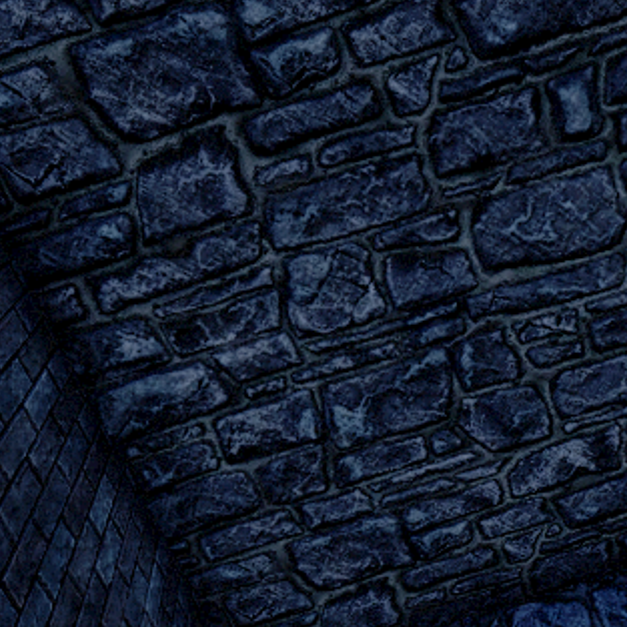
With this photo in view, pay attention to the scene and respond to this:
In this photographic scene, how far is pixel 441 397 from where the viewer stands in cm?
418

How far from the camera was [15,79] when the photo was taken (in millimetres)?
3207

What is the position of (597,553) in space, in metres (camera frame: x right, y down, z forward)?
(2.17, 1.81, 4.88)

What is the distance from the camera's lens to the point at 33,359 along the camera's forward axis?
3.51 meters

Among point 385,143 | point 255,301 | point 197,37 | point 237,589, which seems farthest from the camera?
point 237,589

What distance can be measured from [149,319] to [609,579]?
3969 millimetres

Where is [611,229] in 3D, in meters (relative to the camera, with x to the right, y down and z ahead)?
(1.81, -0.51, 3.74)

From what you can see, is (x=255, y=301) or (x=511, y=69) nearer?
(x=511, y=69)

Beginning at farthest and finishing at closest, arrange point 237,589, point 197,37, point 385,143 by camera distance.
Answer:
point 237,589 → point 385,143 → point 197,37

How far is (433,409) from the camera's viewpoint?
4222 millimetres

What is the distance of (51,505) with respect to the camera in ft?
10.8

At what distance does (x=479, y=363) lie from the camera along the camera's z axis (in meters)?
4.09

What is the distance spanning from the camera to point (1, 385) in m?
3.17

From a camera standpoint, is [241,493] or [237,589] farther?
[237,589]

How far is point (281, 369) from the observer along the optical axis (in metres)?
4.02

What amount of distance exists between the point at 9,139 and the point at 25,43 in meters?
0.49

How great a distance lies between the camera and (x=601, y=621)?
4698mm

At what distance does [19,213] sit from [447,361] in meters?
2.64

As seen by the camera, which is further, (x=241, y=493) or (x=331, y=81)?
(x=241, y=493)

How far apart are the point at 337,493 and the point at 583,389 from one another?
5.92 feet

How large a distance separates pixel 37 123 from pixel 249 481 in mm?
2546

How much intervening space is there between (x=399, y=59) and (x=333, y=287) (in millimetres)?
1336

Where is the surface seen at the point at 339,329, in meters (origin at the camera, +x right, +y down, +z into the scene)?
(0.17, 0.08, 3.92)
